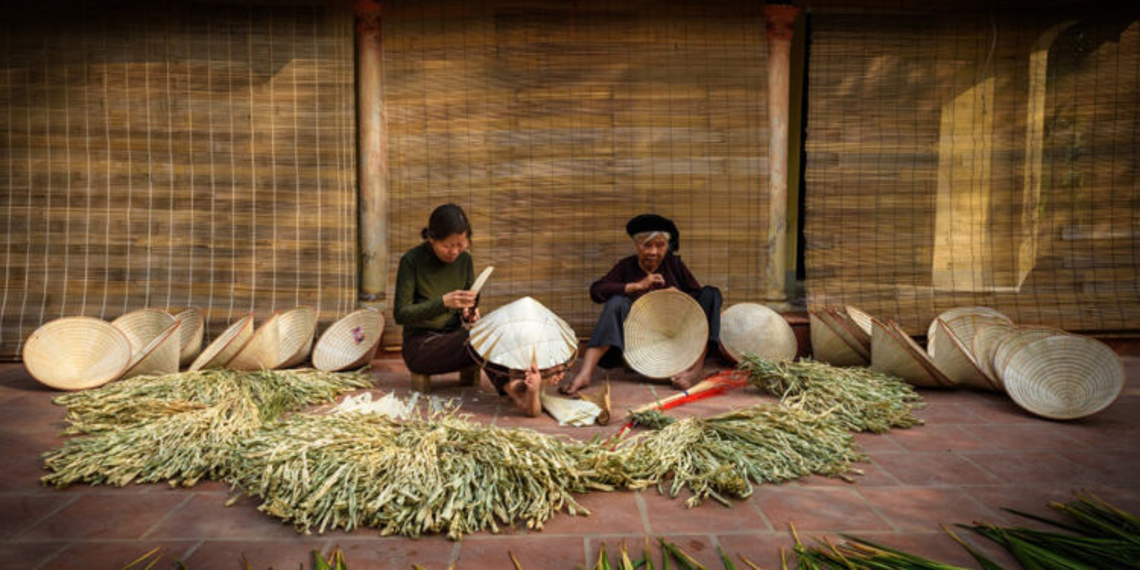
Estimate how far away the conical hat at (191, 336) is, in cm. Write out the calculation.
Opposite edges: (183, 309), (189, 364)
True span: about 36.3 cm
Span in the image = sqrt((189 - 183)^2 + (364 - 309)^2) = 55 px
Focal length: about 650 px
Depth = focal length * true span / span in the image = 650 * 36.3 / 55 = 429.0 cm
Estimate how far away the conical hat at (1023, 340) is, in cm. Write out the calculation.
Opposite edges: (999, 383), (1066, 332)
True span: about 43.9 cm
Span in the image = sqrt((1066 - 999)^2 + (383 - 332)^2) = 84 px
Depth = focal length * true span / span in the image = 650 * 43.9 / 84 = 339.7 cm
